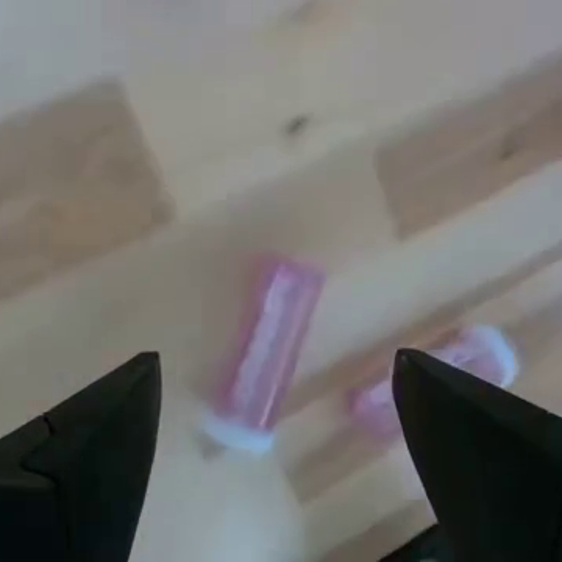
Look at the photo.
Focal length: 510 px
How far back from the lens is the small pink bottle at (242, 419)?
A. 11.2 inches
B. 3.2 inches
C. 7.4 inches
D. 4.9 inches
C. 7.4 inches

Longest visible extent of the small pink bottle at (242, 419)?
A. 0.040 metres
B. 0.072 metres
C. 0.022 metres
B. 0.072 metres

